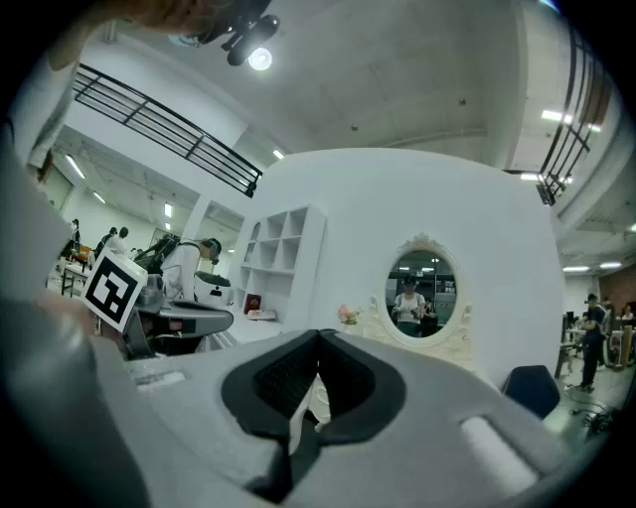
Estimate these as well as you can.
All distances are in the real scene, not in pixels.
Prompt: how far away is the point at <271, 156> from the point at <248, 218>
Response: 10.3 feet or so.

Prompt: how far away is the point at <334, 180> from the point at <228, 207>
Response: 8.0 feet or so.

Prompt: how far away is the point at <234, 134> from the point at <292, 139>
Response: 6.2 feet or so.

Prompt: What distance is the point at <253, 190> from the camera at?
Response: 11.8 feet.

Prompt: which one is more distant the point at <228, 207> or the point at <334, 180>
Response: That would be the point at <228, 207>.

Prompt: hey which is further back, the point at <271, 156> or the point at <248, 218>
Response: It would be the point at <271, 156>.

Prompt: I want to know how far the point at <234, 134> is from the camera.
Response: It's roughly 10.9 feet from the lens.

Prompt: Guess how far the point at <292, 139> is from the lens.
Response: Roughly 14.1 feet.

